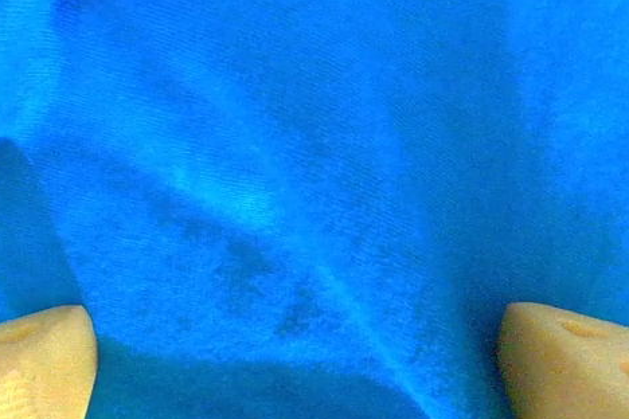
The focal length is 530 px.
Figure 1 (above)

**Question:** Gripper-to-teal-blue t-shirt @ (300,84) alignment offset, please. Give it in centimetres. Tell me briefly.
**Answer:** The move is 0.1 cm right and 4.3 cm up.

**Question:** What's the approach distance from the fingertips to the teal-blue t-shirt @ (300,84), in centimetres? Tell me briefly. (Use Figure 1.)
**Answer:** It's 1.1 cm.

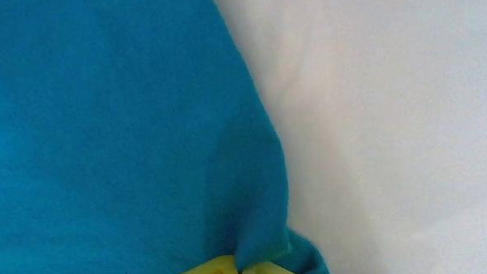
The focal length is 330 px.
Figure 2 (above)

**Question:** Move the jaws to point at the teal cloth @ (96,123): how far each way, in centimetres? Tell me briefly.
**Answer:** Shift it 4.2 cm left and 3.8 cm up.

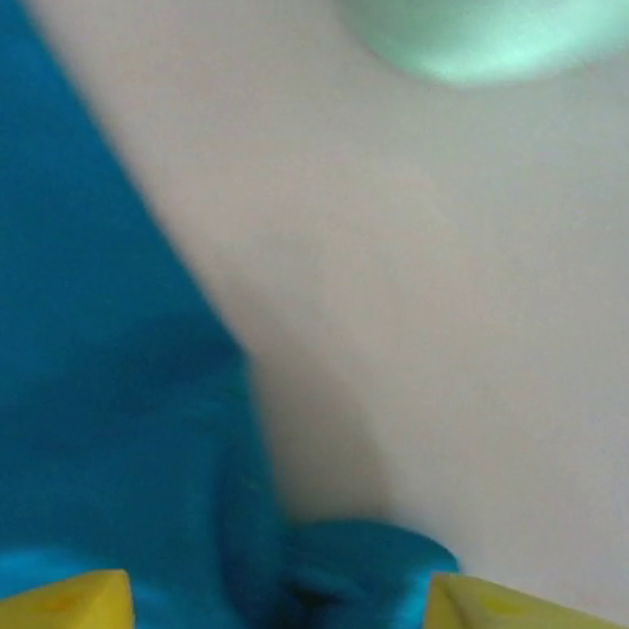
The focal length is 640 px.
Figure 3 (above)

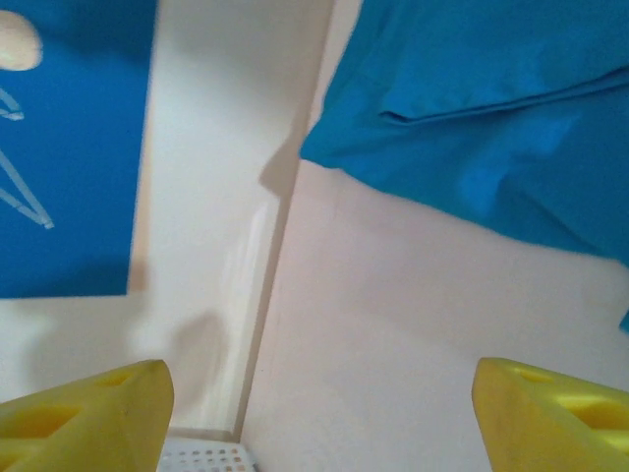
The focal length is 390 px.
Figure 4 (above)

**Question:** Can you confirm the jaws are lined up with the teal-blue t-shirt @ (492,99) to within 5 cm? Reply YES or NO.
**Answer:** NO

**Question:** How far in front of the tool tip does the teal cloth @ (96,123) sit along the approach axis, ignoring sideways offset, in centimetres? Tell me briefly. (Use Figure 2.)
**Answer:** Roughly 2.0 cm ahead of the tips.

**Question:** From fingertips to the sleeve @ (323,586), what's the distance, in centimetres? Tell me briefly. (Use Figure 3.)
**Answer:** Roughly 8.7 cm.

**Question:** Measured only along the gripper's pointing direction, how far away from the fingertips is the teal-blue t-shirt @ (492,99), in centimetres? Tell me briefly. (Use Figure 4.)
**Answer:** 11.2 cm ahead.

